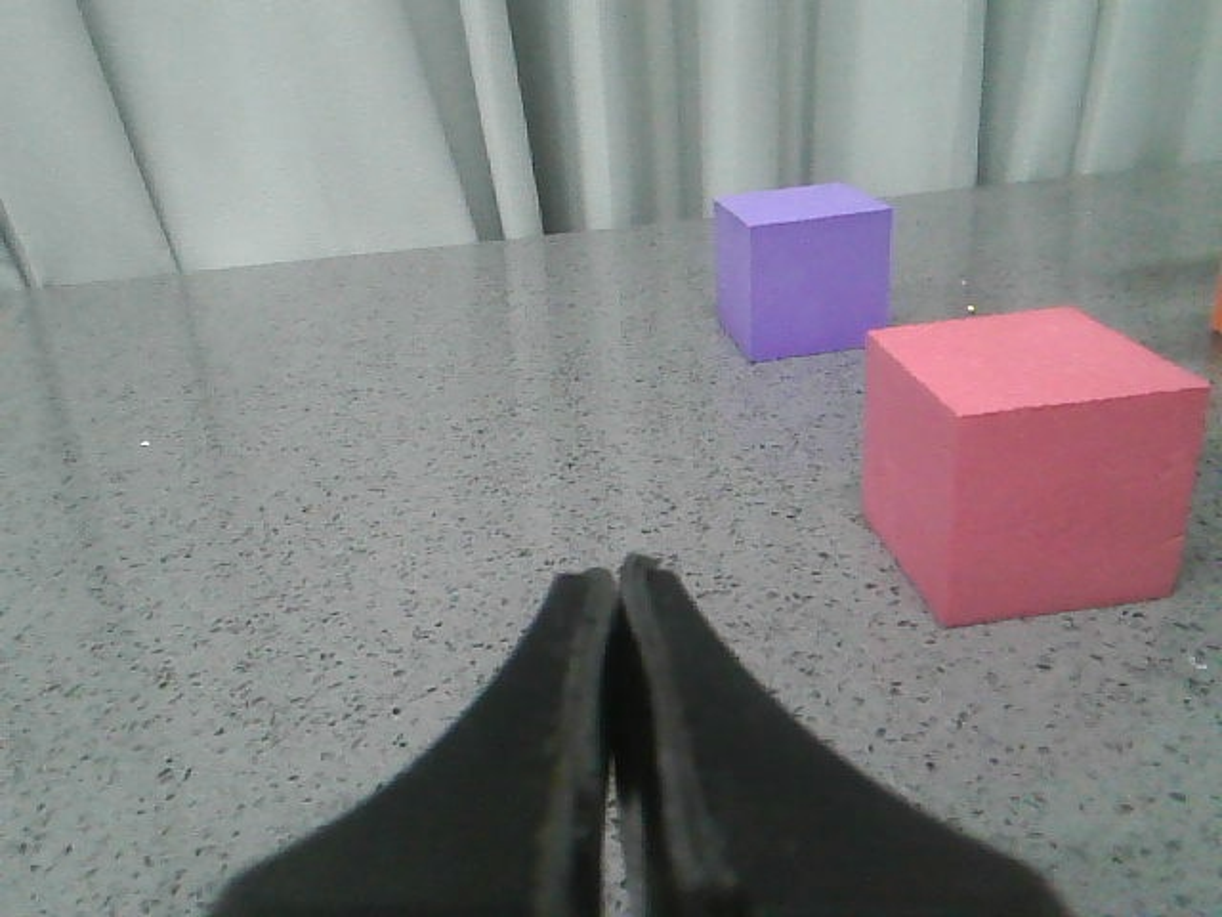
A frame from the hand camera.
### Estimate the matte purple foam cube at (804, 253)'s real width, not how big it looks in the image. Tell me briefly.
Just about 7.6 centimeters.

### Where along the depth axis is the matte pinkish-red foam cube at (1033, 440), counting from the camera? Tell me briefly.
21.5 centimeters.

